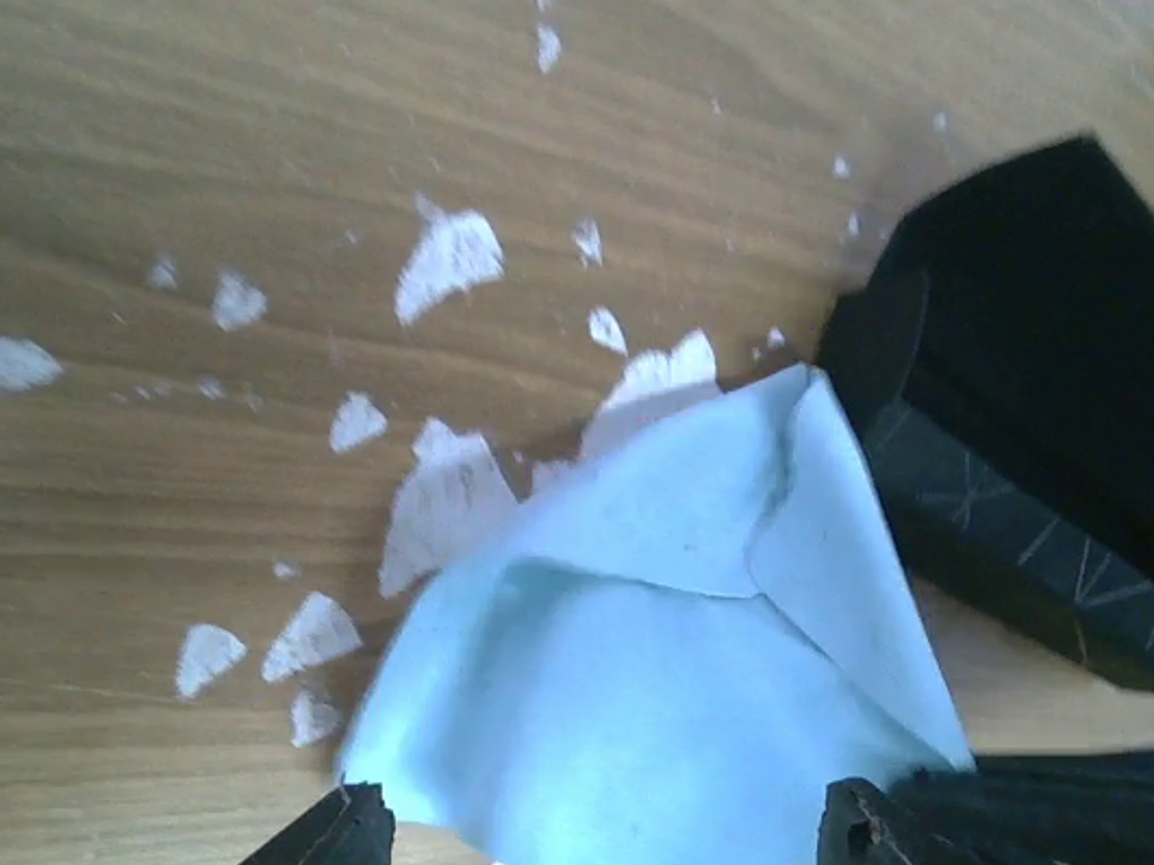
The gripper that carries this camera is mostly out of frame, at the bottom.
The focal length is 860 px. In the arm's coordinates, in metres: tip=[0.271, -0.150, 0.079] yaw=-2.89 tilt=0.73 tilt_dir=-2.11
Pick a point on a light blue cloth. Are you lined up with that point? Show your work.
Light blue cloth: pixel (629, 696)
Where the gripper would land, going straight down: (407, 742)
Gap right in the image ≈ 0.041 m
Gap up in the image ≈ 0.005 m
Image right, in the arm's axes = (cos(yaw), sin(yaw)) = (cos(-2.89), sin(-2.89)) = (-0.969, -0.249)
Image up, in the arm's axes = (-sin(yaw), cos(yaw)) = (0.249, -0.969)
Move = gap right × image right + gap up × image up = 0.041 × (-0.969, -0.249) + 0.005 × (0.249, -0.969) = (-0.038, -0.015) m
New position = tip + move = (0.271, -0.150) + (-0.038, -0.015) = (0.233, -0.165) m
Length of the move = √((-0.038)² + (-0.015)²) = 0.041 m
Lined up (within 0.02 m)? 0.041 ≥ 0.02, so no
